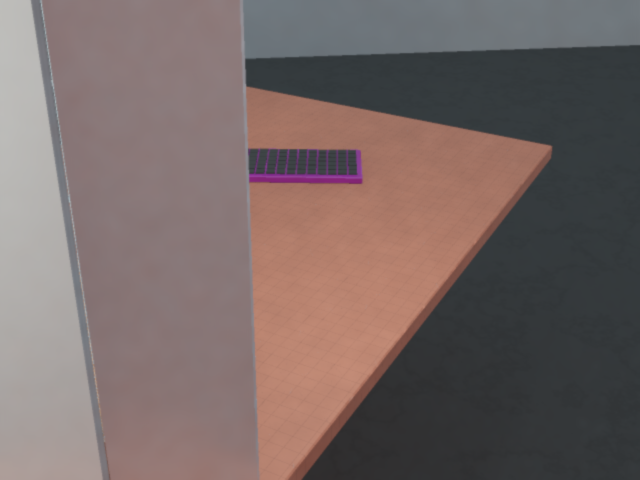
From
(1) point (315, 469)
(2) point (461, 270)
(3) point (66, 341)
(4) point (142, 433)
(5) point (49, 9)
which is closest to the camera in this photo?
(5) point (49, 9)

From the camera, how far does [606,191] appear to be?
3.101 meters

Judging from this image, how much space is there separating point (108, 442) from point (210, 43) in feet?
1.369

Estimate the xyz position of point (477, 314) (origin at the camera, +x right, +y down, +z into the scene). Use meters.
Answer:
(0.430, 0.203, 2.421)

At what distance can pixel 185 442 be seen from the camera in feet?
2.992

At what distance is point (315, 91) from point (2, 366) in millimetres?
3240

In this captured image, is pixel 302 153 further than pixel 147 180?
Yes

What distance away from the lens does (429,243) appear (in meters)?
1.438

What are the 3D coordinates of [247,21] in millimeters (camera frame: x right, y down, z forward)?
(-352, -1061, 4307)

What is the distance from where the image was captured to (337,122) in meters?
1.900

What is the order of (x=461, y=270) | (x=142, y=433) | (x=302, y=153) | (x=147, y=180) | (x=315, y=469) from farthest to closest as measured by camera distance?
(x=315, y=469)
(x=302, y=153)
(x=461, y=270)
(x=142, y=433)
(x=147, y=180)

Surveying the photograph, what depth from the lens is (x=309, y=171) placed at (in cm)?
163.9

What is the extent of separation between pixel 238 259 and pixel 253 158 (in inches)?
34.77

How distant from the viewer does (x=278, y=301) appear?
50.57 inches

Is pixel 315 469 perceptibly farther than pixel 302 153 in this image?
Yes

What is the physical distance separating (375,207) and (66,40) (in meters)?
0.912

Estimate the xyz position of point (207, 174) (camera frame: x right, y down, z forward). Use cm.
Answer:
(-9.8, -5.7, 77.6)

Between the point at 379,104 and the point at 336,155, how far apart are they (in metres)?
2.192

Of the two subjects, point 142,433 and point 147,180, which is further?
point 142,433

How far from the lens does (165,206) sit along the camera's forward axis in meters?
0.780

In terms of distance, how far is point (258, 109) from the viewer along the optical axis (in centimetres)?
196.5

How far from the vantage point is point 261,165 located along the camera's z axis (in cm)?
166.1

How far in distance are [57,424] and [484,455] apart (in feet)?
4.143
